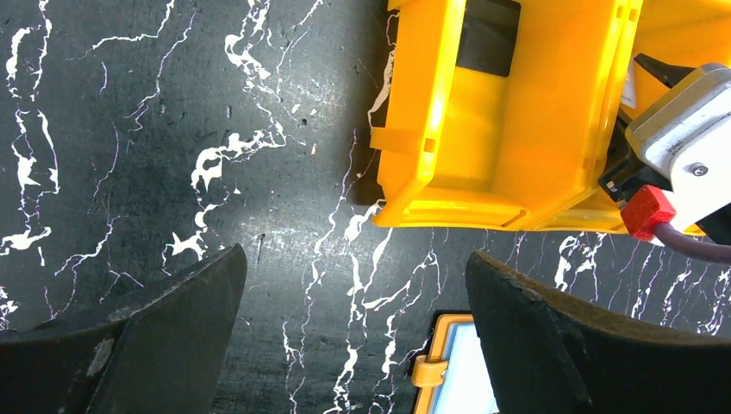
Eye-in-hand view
deeper object, the spot at pixel <214, 26> vs the dark card at <487, 38>: the dark card at <487, 38>
nearest pick (the spot at pixel <206, 360>, the spot at pixel <556, 390>): the spot at pixel <556, 390>
the spot at pixel <526, 134> distance from viewpoint: 27 cm
measured depth of the spot at pixel <424, 216>: 24 cm
range to the spot at pixel <438, 239>: 30 cm
Euclidean the dark card at <487, 38>–the spot at pixel <701, 319>: 46 cm
the spot at pixel <701, 319> distance to camera: 46 cm
